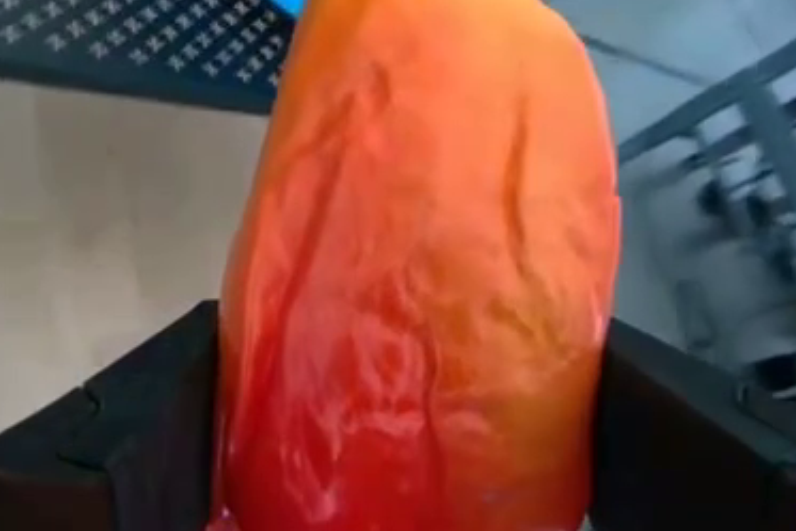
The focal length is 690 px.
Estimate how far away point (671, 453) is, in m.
0.071
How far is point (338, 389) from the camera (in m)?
0.081
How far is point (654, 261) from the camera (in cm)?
246.4
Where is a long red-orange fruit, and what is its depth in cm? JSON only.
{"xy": [419, 291], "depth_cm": 8.1}
